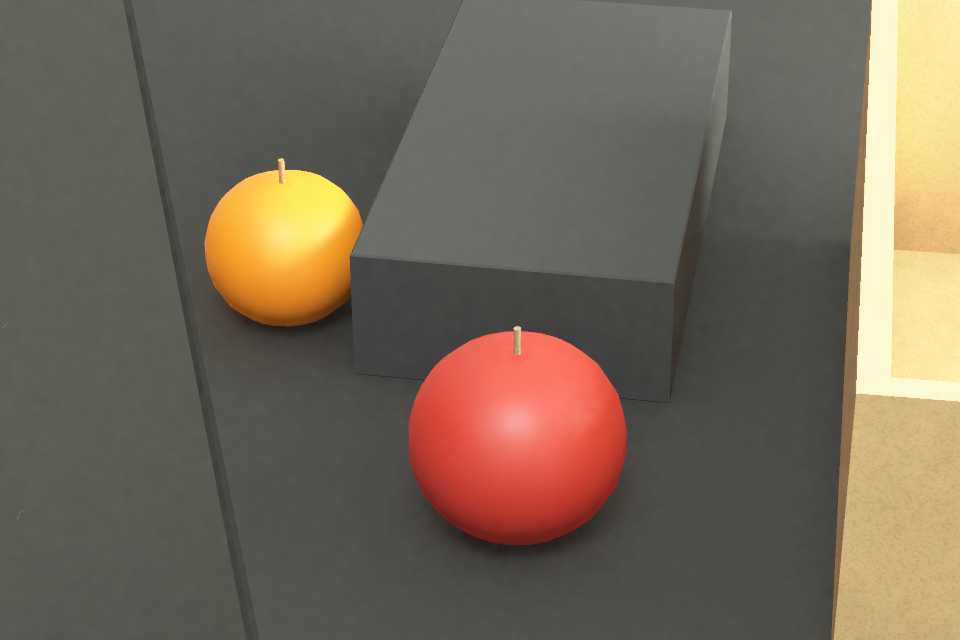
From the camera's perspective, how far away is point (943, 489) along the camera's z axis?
2.415ft

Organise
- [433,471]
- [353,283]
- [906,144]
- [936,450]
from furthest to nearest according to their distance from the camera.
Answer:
[906,144]
[353,283]
[433,471]
[936,450]

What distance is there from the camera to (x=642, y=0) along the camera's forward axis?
1249 mm

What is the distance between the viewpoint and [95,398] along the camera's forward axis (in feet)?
7.869

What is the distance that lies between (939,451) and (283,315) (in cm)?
32.0

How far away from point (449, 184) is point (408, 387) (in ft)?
0.283

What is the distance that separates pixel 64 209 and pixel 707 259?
1.796 meters

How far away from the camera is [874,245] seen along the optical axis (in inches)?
31.37

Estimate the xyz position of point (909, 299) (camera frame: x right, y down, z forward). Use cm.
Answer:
(17.7, -0.8, 99.0)

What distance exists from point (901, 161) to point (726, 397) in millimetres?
142

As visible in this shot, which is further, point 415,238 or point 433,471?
point 415,238

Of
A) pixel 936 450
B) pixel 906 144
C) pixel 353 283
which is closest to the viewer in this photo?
pixel 936 450

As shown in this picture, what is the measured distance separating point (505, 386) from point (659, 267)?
0.117 metres

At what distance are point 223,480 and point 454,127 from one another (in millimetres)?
201

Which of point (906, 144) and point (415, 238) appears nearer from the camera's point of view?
point (415, 238)

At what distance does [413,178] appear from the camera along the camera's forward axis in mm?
972

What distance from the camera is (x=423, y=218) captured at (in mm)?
944

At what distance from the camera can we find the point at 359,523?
0.868m

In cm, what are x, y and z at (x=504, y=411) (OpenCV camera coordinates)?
(0.8, 3.1, 81.5)

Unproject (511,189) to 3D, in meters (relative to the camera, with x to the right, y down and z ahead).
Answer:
(0.013, -0.052, 0.964)

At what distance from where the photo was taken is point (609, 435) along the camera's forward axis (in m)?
0.829

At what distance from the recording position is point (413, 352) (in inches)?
37.01
